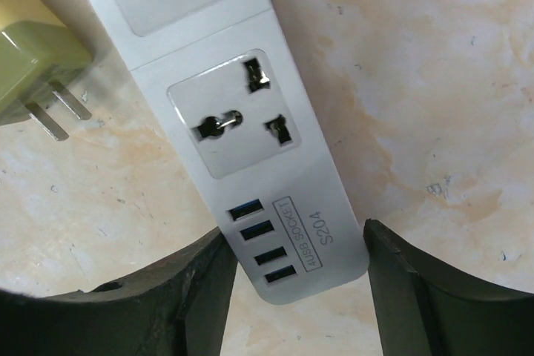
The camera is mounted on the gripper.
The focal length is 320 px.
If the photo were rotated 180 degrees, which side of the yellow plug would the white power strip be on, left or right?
Left.

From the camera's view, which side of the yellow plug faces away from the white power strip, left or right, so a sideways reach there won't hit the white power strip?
Left.

